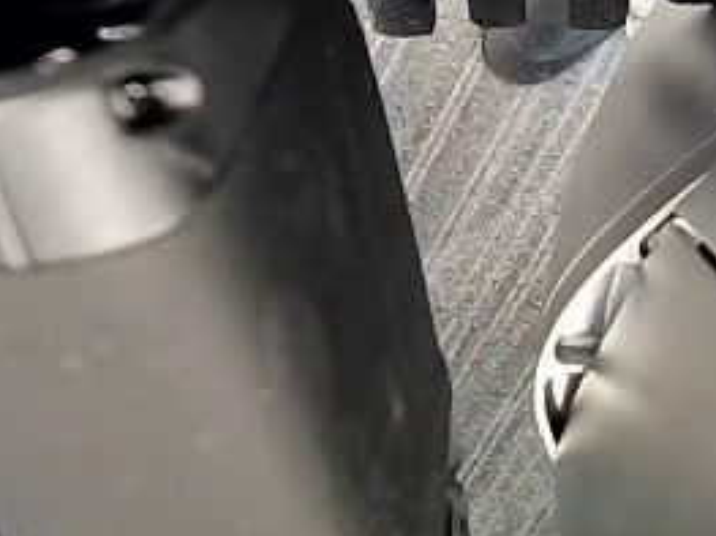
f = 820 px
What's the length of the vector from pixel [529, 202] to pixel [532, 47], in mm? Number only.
124
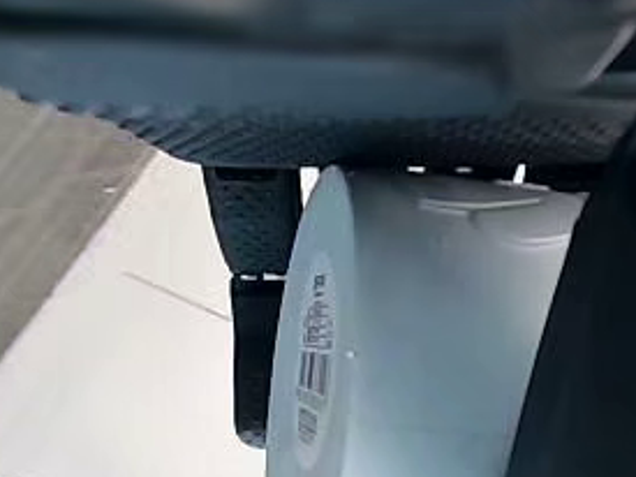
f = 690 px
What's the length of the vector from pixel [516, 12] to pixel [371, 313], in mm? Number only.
39
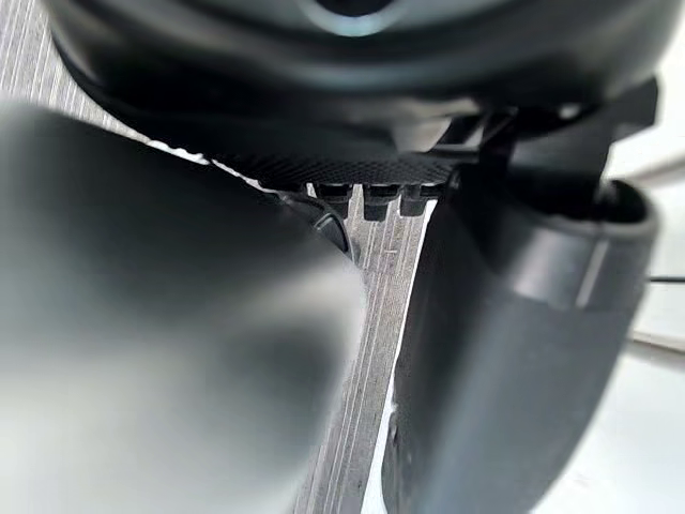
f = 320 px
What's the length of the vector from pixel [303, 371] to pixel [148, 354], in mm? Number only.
33
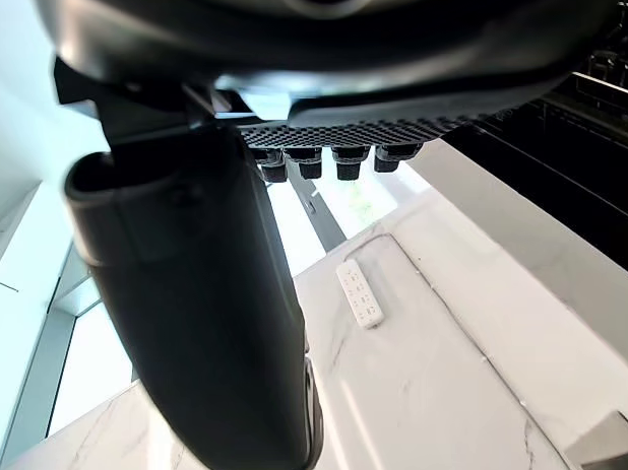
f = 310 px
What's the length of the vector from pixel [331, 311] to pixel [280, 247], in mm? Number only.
847
